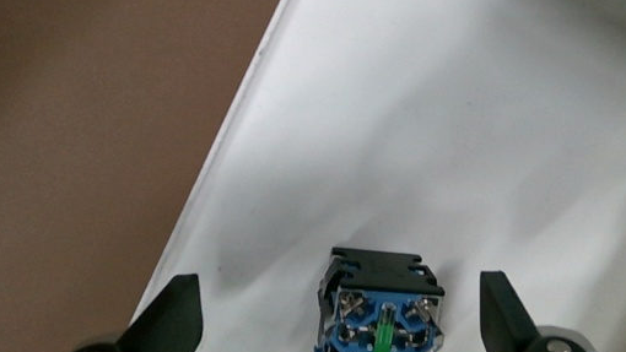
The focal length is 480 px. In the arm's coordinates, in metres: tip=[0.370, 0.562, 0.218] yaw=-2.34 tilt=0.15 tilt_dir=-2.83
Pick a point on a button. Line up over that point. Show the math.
Button: at (379, 320)
Spot straight below the gripper: (339, 280)
Offset right in the picture: about 0.011 m
Offset up in the picture: about -0.004 m
Picture right, in the arm's axes = (cos(yaw), sin(yaw)) = (cos(-2.34), sin(-2.34)) = (-0.696, -0.718)
Picture up, in the arm's axes = (-sin(yaw), cos(yaw)) = (0.718, -0.696)
Move = offset right * picture right + offset up * picture up = 0.011 * (-0.696, -0.718) + (-0.004) * (0.718, -0.696) = (-0.011, -0.005) m
New position = tip + move = (0.370, 0.562) + (-0.011, -0.005) = (0.359, 0.557) m
Length of the move = sqrt((-0.011)^2 + (-0.005)^2) = 0.012 m
Lined up before moving (within 0.02 m)? 0.012 < 0.02, so yes
